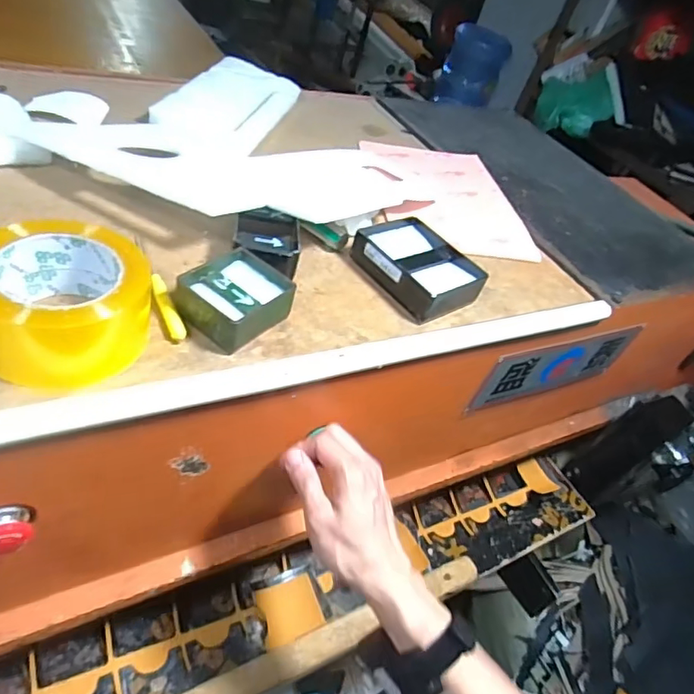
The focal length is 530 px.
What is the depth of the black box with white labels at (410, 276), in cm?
53.1
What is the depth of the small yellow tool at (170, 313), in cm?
41.9
